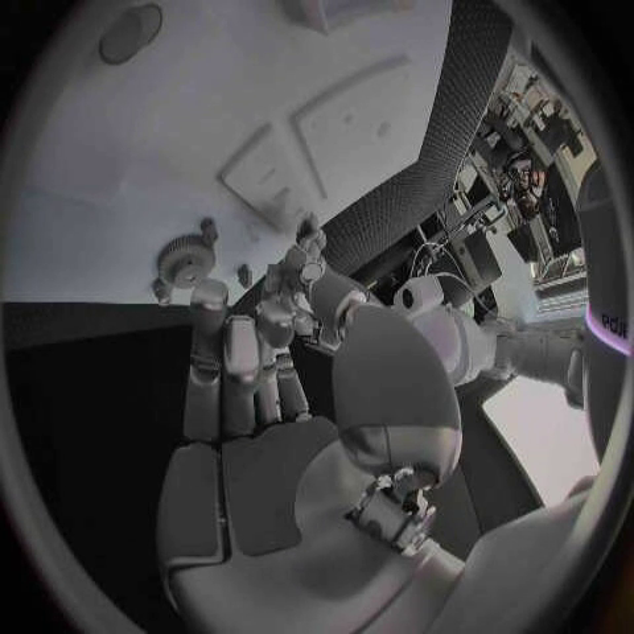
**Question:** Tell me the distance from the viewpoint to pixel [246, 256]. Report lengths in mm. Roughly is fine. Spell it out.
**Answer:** Two hundred twenty-three millimetres

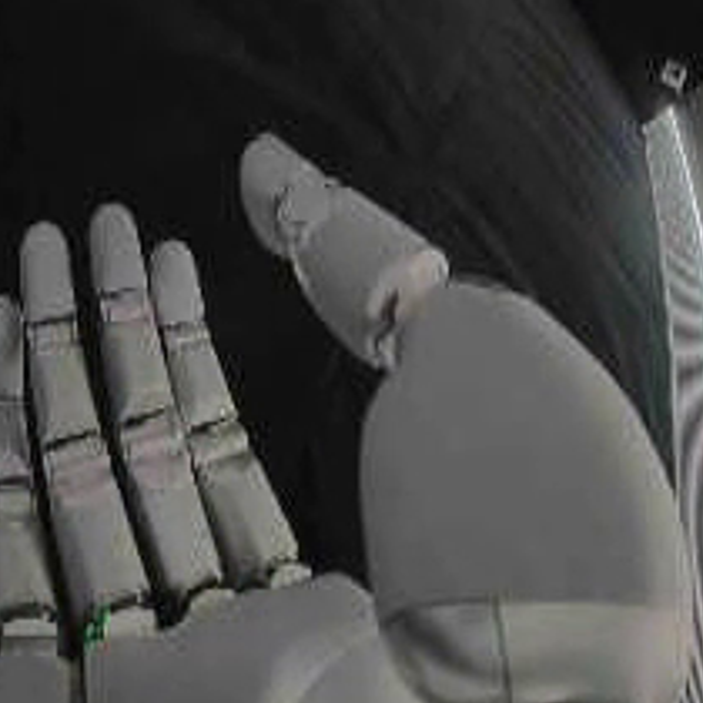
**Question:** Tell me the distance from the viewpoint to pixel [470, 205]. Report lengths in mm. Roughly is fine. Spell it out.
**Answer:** Nine hundred thirty-four millimetres

